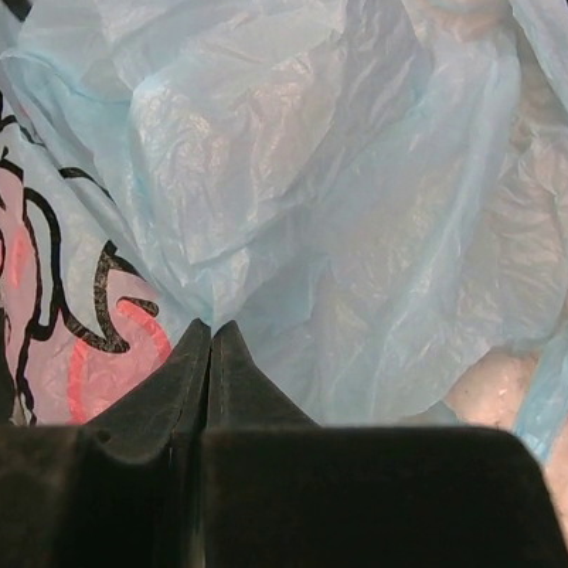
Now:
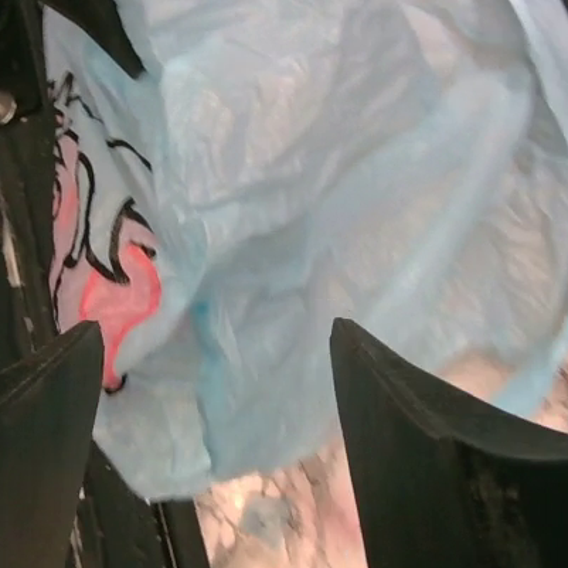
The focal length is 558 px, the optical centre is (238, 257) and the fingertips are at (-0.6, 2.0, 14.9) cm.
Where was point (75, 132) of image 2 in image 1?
[15, 163]
